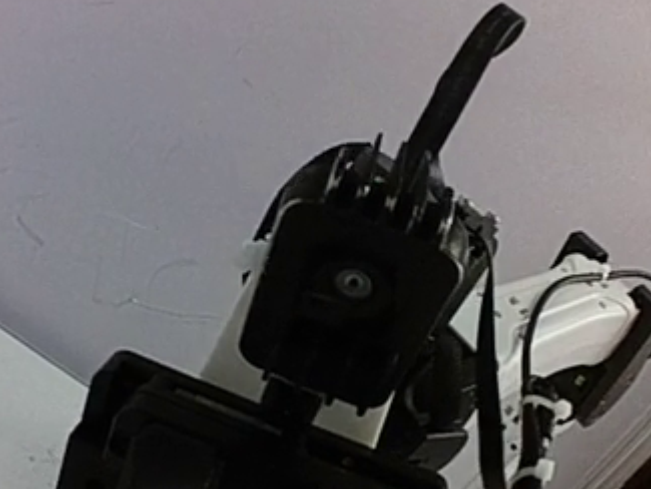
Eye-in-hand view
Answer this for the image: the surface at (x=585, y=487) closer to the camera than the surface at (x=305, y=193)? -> No
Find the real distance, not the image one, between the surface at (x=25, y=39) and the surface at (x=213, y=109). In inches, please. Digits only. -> 9
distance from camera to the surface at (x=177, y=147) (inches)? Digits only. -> 27
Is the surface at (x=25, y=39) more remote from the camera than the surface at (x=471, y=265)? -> Yes
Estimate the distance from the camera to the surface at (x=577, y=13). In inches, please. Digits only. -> 26
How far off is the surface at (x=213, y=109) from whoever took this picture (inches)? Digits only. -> 27
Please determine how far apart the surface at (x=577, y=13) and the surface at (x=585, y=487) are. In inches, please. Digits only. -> 22
